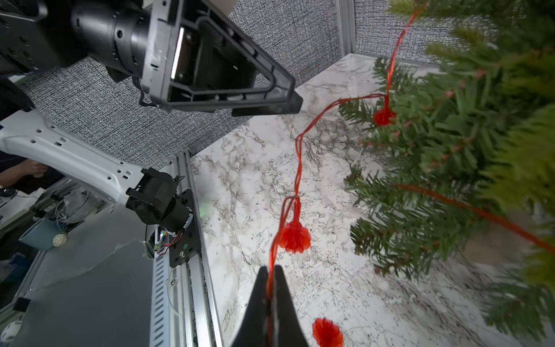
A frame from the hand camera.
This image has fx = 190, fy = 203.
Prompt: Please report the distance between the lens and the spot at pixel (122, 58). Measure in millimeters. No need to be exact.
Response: 170

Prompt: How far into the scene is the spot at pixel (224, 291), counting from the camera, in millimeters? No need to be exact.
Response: 349

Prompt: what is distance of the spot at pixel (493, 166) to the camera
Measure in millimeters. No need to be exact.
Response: 99

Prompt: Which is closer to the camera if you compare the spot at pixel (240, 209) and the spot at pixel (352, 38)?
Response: spot at pixel (240, 209)

